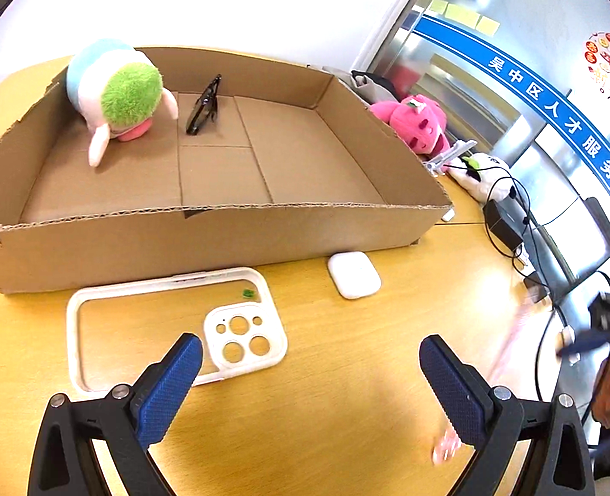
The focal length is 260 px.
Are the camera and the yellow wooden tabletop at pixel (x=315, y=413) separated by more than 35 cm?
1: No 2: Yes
1: No
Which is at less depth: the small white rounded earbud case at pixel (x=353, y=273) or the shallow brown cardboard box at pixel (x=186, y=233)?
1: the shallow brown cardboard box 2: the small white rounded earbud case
1: the shallow brown cardboard box
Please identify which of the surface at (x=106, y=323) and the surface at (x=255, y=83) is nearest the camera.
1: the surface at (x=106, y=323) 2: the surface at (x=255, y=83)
1: the surface at (x=106, y=323)
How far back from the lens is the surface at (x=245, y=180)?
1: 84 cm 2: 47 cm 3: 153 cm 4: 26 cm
4: 26 cm
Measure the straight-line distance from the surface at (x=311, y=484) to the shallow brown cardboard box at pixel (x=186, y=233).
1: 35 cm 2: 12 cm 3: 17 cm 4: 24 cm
3: 17 cm
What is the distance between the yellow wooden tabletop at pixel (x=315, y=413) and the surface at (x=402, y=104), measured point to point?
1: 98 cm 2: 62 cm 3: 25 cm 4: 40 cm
2: 62 cm
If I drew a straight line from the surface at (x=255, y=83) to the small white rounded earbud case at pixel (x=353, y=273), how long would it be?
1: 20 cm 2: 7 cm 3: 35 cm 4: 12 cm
3: 35 cm
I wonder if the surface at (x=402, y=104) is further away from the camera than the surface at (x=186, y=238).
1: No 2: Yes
2: Yes
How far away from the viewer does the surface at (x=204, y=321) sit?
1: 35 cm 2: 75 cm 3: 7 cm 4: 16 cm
4: 16 cm
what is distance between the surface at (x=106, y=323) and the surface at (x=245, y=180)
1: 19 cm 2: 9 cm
1: 19 cm
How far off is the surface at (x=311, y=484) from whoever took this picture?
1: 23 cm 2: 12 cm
2: 12 cm
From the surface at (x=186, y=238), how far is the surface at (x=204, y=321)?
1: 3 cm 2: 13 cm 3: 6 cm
3: 6 cm
